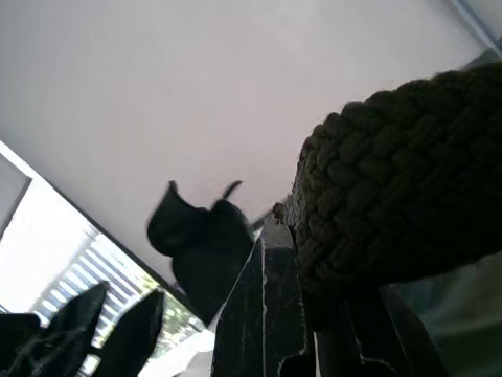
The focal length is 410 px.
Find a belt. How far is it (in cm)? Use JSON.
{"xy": [442, 192], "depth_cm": 6.2}
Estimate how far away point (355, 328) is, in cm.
6.3
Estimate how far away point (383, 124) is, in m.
0.066
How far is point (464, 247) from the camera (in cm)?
6.6
